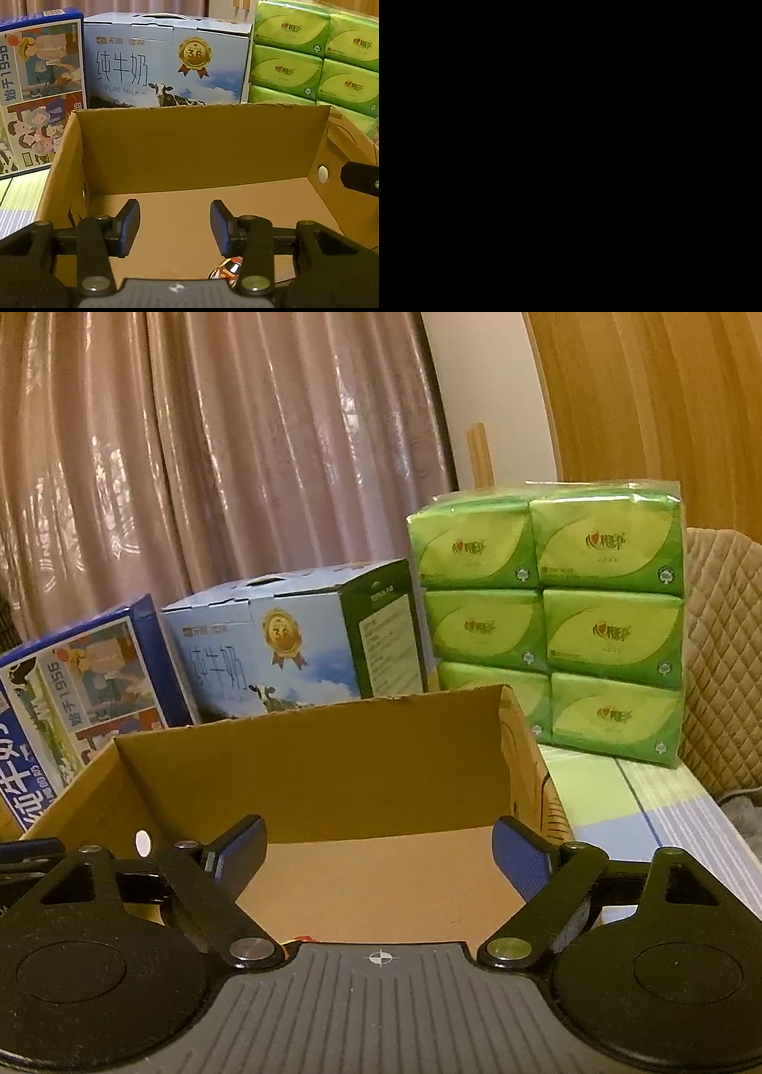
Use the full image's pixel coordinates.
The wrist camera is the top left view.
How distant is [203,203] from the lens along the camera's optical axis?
35.0 cm

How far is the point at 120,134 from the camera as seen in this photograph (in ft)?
0.969

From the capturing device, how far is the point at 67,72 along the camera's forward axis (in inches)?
12.48

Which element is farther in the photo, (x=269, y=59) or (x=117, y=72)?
(x=269, y=59)

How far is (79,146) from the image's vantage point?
0.269m

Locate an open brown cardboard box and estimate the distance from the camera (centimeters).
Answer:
[201,141], 32.2 centimeters

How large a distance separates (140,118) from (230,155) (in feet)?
0.410

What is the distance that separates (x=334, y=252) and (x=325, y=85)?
42.6cm

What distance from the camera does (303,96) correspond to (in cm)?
45.6

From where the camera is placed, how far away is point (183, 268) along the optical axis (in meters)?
0.274

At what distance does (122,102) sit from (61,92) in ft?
0.383

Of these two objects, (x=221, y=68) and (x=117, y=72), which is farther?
(x=117, y=72)

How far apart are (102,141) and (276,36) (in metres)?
0.335

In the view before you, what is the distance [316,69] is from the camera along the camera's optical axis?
419 millimetres

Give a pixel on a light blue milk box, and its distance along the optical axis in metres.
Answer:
(165,68), 0.374 metres

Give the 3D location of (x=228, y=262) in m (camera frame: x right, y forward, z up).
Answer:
(0.041, 0.265, -0.113)

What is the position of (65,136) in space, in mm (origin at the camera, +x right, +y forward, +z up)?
(-115, 234, 15)

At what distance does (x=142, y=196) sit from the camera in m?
0.353

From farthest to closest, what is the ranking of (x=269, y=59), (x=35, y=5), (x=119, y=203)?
(x=35, y=5) > (x=269, y=59) > (x=119, y=203)
